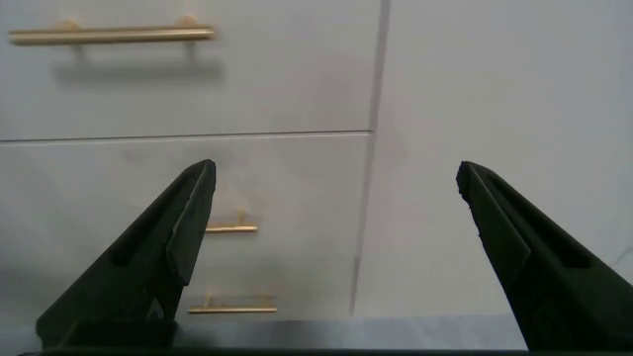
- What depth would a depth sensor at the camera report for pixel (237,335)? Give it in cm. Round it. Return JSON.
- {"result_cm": 70}
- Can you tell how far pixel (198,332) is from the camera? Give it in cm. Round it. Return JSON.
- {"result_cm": 70}
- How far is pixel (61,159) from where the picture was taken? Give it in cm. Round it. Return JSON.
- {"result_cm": 30}
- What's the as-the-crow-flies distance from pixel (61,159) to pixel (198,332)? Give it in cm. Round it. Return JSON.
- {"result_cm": 54}
